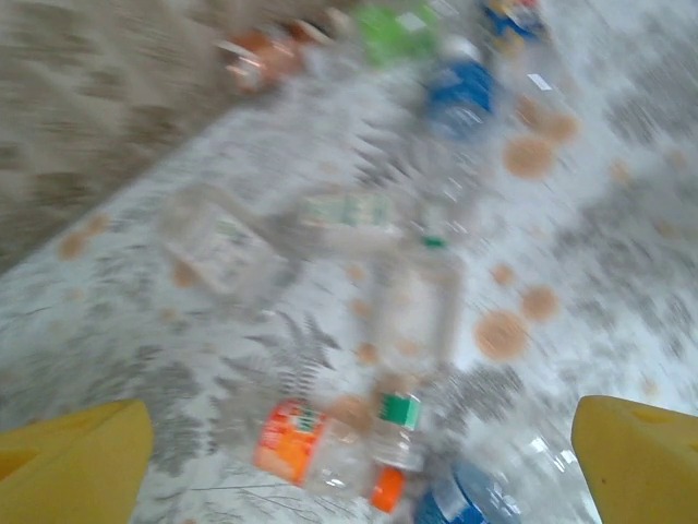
Estimate depth: the orange-label bottle @ x=290, y=439. Approx. 319 millimeters.
Is the camera more than 300 millimeters away from the spot at x=171, y=156? Return a boolean. True
Estimate depth: the spot at x=179, y=441. Approx. 400 millimeters.
If I'm looking through this camera, how far away is the spot at x=671, y=107? Approx. 381 millimeters.
Could you tell me how far apart the orange-label bottle @ x=290, y=439 and the spot at x=545, y=40 really are? Approx. 401 millimeters.
Which is nearest the camera out of the spot at x=129, y=164 and the spot at x=545, y=40? The spot at x=545, y=40.
